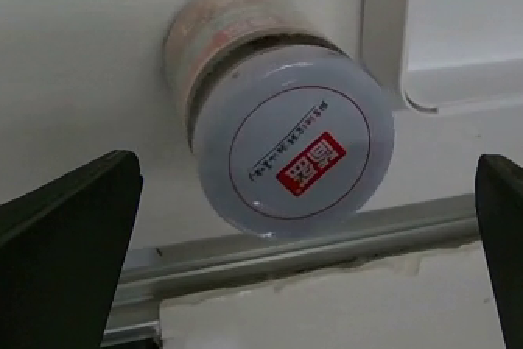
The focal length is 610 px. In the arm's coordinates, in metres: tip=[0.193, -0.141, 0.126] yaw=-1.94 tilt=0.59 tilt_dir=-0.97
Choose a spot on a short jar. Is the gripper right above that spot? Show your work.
Short jar: at (288, 134)
Going straight down, the gripper lands at: (271, 118)
Gap right in the picture: about 0.004 m
Gap up in the picture: about -0.006 m
Picture right, in the arm's axes = (cos(yaw), sin(yaw)) = (cos(-1.94), sin(-1.94)) = (-0.361, -0.933)
Picture up, in the arm's axes = (-sin(yaw), cos(yaw)) = (0.933, -0.361)
Move = gap right * picture right + gap up * picture up = 0.004 * (-0.361, -0.933) + (-0.006) * (0.933, -0.361) = (-0.007, -0.002) m
Target = tip + move = (0.193, -0.141) + (-0.007, -0.002) = (0.186, -0.143) m
Length of the move = sqrt((-0.007)^2 + (-0.002)^2) = 0.007 m
Lined up (within 0.02 m)? 0.007 < 0.02, so yes
